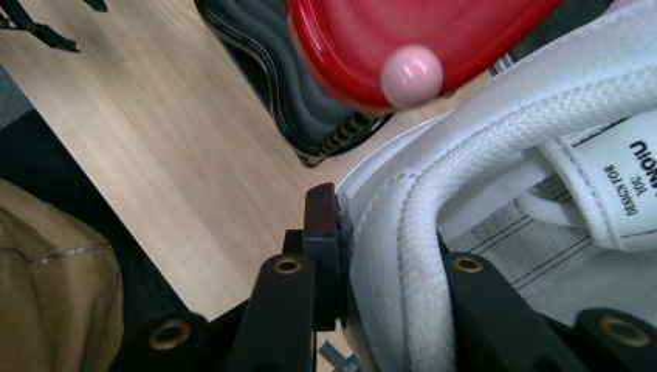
Check whether the pink ball measures more than 1.6cm from side to side. True or false? Answer: True.
what is distance of the pink ball to the camera
No need to be exact. Answer: It's about 17cm away.
